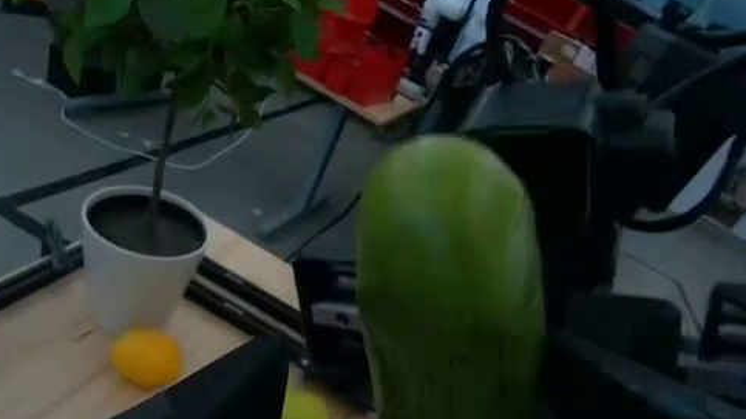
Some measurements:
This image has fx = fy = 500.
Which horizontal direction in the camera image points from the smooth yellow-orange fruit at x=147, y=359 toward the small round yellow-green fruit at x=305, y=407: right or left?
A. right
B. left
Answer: A
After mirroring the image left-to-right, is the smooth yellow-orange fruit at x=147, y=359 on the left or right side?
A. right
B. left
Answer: A
